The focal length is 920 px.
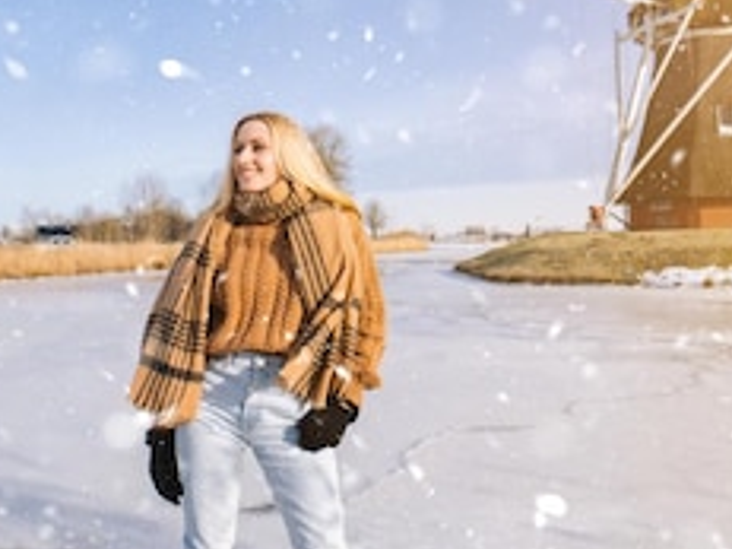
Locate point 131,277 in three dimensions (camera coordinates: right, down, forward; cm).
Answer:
(-837, 9, 3225)

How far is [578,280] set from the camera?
2328 centimetres

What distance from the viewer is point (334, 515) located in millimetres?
2237

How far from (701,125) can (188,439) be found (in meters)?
27.0

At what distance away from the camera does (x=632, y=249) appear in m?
24.0

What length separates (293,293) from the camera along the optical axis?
7.39 feet

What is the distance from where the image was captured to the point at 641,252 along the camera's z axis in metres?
23.5

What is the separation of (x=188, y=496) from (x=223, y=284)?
535 mm

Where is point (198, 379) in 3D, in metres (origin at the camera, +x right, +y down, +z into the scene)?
(-0.41, 0.25, 2.22)

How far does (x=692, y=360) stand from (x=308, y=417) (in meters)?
7.91

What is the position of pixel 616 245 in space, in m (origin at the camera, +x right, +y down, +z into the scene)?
(6.50, -0.78, 24.64)

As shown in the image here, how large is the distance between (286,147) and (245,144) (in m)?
0.11

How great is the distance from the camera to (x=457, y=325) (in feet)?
43.3

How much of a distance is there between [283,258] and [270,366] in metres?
0.26

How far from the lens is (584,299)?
18.1 meters

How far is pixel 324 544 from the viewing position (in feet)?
7.25

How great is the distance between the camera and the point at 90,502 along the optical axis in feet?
14.8
